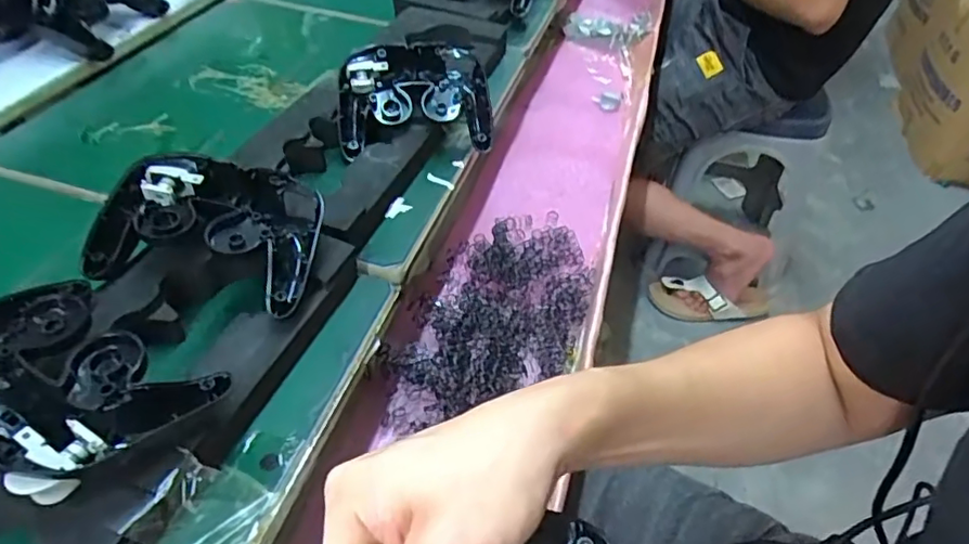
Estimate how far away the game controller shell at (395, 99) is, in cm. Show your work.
Edges: (337, 109), (492, 110)
Physical size ≈ 14.4 cm
Size in the image = √((492 - 337)² + (110 - 109)²) = 155 px
Focal length ≈ 610 px
Distance = focal length × physical size / size in the image = 610 × 14.4 / 155 = 56.7 cm
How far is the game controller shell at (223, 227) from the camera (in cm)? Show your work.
Edges: (99, 211), (314, 255)
Physical size ≈ 14.4 cm
Size in the image = √((314 - 99)² + (255 - 211)²) = 219 px
Distance = focal length × physical size / size in the image = 610 × 14.4 / 219 = 40.1 cm
